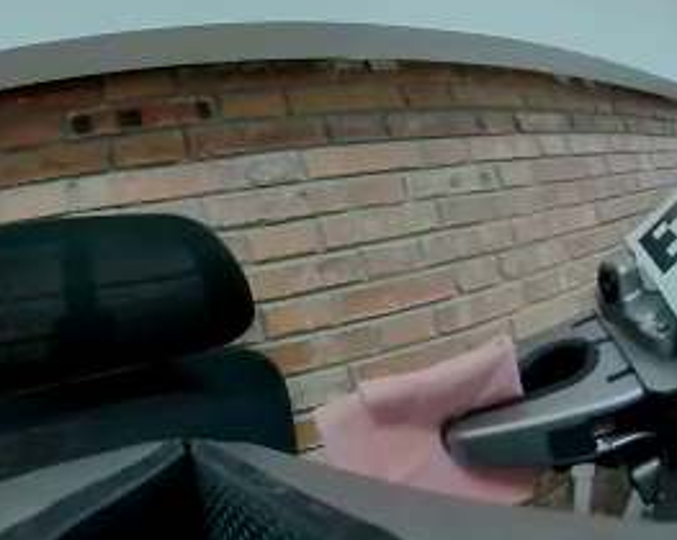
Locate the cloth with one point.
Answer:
(413, 423)

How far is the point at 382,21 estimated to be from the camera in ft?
2.010

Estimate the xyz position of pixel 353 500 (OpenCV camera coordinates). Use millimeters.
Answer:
(6, 49, 81)

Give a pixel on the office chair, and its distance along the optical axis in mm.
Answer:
[73,335], 332 mm

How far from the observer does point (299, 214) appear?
26.45 inches

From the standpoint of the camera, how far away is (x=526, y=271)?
3.143ft

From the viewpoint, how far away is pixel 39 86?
462 mm

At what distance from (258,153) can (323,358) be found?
1.208 feet

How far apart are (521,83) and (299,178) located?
30.71 inches

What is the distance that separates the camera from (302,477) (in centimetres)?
9.0

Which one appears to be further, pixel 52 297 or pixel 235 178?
pixel 235 178

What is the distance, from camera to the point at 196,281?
42.1cm

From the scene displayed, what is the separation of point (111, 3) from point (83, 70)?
0.371ft

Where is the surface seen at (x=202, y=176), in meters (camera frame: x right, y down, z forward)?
(-0.211, -0.153, 0.585)

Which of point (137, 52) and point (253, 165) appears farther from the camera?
point (253, 165)

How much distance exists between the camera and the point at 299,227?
67.0 centimetres

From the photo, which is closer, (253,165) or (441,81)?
(253,165)

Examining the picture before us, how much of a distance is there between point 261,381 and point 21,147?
0.533 metres

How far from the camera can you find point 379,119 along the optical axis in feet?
2.562
